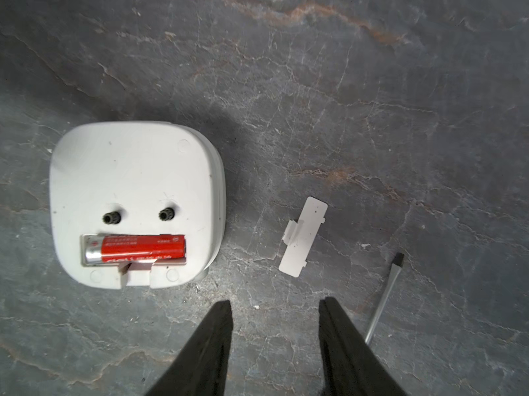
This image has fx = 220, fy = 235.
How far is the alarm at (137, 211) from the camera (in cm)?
12.1
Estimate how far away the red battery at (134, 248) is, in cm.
12.3
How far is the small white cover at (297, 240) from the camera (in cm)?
16.0
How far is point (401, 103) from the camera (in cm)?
17.0
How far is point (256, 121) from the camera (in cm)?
16.4
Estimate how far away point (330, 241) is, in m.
0.174
